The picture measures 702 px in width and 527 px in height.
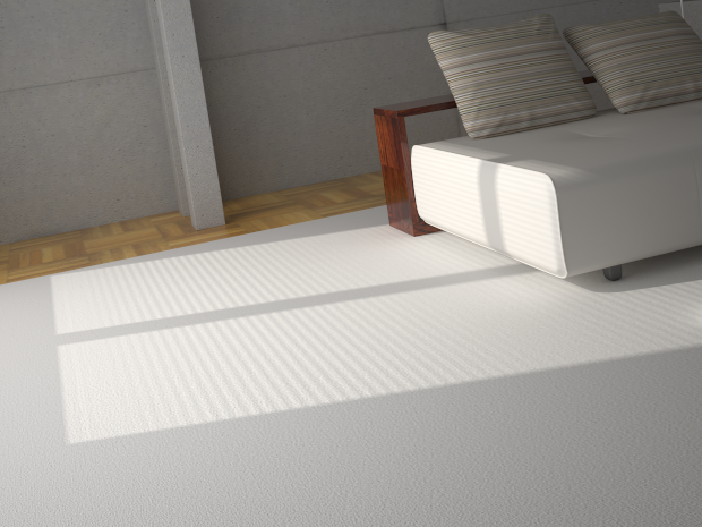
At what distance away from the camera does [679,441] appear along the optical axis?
2860 mm

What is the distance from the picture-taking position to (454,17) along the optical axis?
315 inches

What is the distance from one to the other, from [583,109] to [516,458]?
9.93 feet

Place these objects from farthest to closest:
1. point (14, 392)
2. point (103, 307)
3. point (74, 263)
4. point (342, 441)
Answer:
point (74, 263) > point (103, 307) > point (14, 392) > point (342, 441)

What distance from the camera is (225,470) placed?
310 cm

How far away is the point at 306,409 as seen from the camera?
3.46 meters

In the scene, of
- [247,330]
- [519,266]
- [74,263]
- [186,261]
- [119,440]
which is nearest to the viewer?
[119,440]

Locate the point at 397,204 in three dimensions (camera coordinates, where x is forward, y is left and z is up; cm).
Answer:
(580, -27, 34)

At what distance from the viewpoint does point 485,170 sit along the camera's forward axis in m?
4.64

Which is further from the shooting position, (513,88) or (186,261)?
(186,261)

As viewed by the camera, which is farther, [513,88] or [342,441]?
[513,88]

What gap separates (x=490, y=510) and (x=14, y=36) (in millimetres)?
5627

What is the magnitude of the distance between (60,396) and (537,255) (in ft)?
6.62

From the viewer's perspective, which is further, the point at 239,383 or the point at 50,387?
the point at 50,387

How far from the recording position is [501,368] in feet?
11.7

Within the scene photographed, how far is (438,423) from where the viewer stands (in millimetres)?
3204

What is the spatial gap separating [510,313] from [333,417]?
1.08 m

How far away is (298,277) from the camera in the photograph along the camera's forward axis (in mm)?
5169

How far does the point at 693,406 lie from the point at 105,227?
5179 mm

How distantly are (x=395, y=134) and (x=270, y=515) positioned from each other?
3.14 m

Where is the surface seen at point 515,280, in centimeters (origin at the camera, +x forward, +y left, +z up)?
(456, -74, -7)

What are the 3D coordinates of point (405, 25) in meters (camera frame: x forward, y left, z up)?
(7.89, -0.44, 1.91)

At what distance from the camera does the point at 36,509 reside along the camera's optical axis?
3.03m
